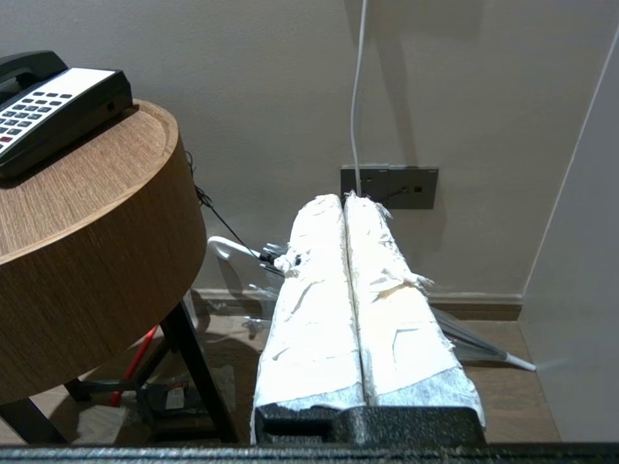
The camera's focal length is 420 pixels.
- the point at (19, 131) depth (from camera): 44.0 centimetres
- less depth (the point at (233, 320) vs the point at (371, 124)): The point at (371, 124)
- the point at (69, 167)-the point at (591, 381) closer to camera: The point at (69, 167)
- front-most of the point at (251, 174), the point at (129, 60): The point at (129, 60)
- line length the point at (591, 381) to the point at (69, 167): 78.6 centimetres
